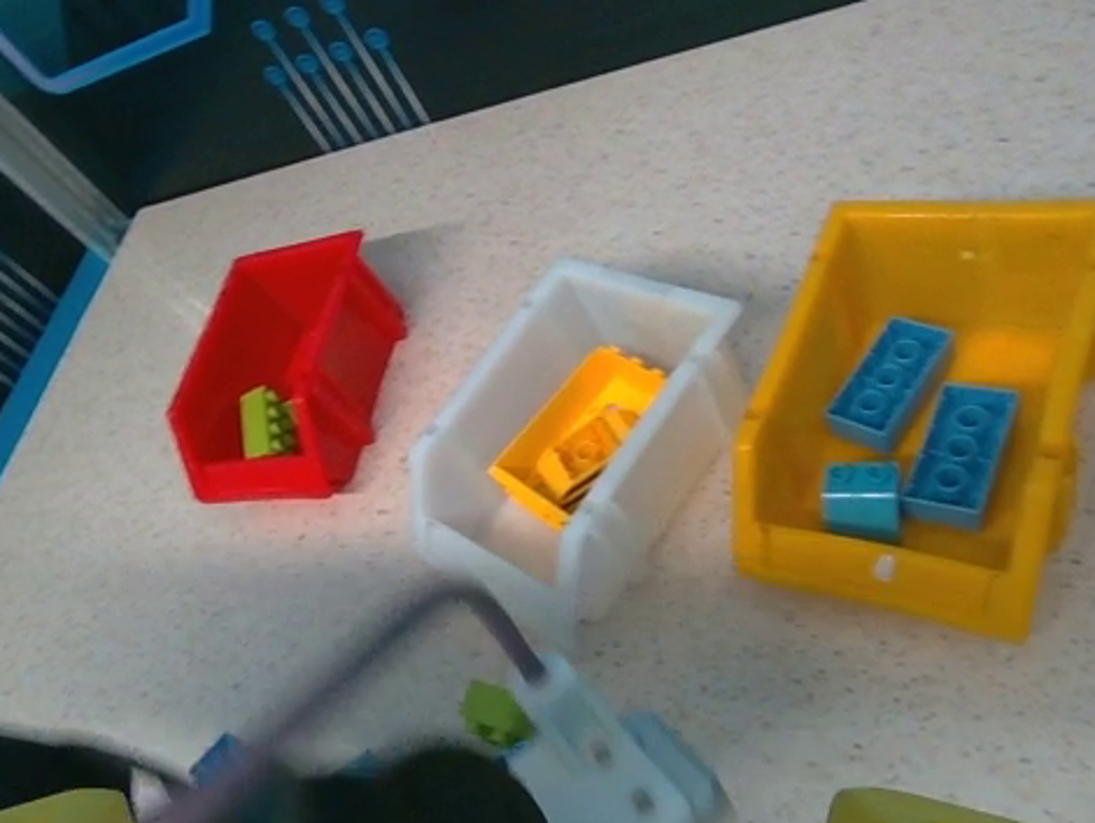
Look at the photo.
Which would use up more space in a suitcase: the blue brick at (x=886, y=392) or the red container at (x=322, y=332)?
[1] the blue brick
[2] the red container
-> 2
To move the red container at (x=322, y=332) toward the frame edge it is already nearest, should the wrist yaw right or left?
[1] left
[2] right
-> 2
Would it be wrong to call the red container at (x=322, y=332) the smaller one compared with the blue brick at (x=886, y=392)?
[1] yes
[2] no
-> 1
